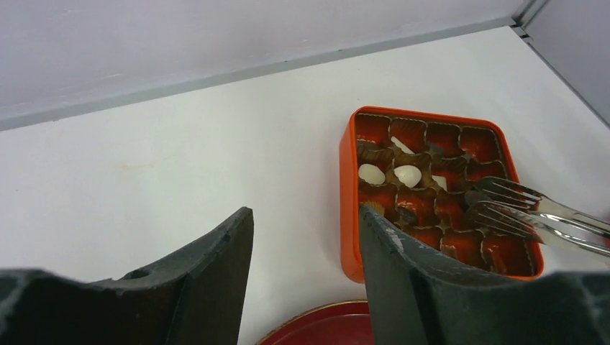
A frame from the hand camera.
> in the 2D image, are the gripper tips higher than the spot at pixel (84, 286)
yes
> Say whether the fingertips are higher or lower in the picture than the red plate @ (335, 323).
higher
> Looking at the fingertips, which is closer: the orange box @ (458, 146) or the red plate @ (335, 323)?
red plate
